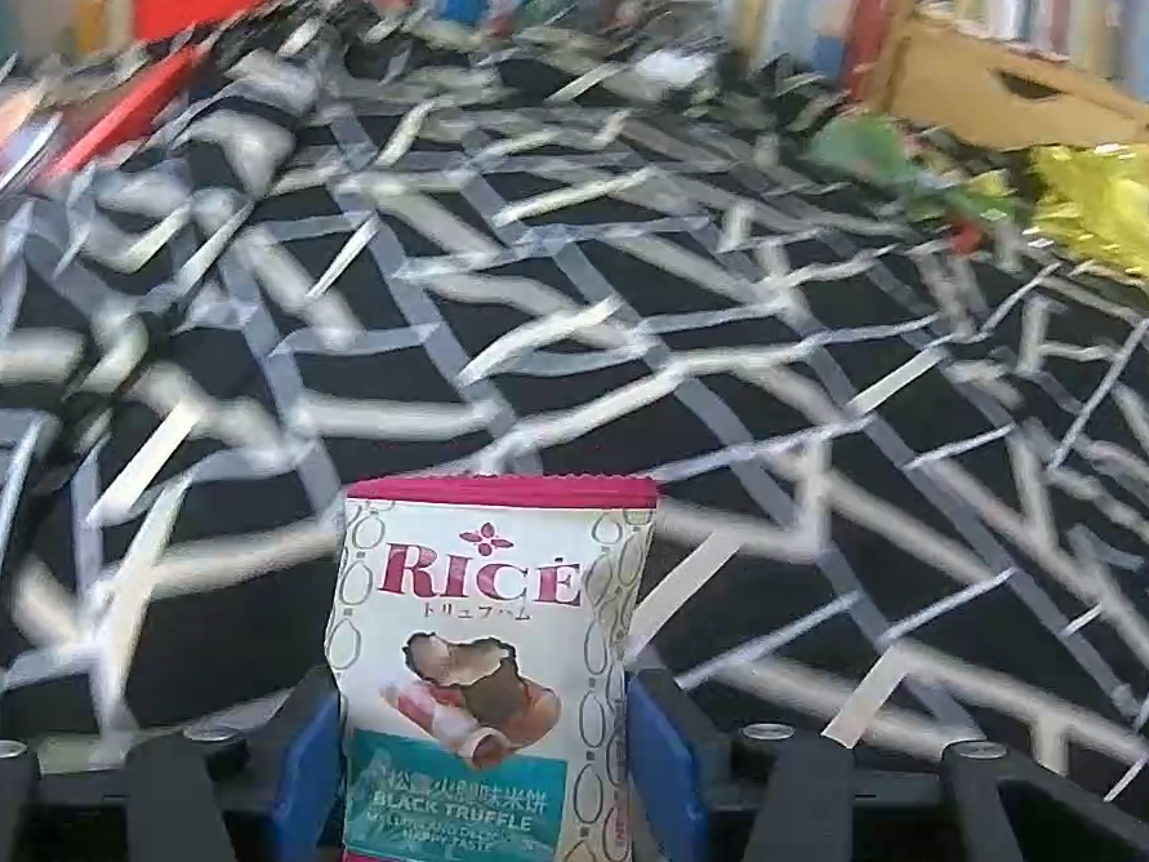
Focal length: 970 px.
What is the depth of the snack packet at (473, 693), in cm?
13.9
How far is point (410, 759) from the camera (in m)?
0.132
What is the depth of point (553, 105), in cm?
61.1
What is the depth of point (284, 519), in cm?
29.9
